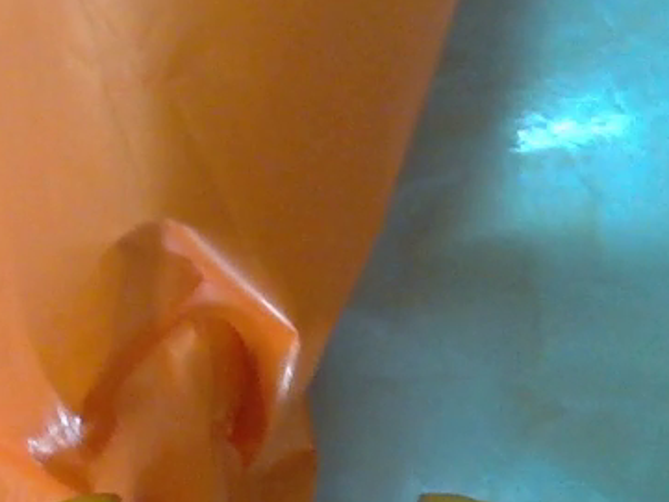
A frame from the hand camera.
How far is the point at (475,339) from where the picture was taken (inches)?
4.2 inches.
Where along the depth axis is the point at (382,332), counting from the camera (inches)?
4.5 inches.
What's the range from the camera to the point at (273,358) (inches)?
3.7 inches.
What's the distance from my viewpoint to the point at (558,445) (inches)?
4.2 inches.
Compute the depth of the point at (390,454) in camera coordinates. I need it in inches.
4.7 inches.
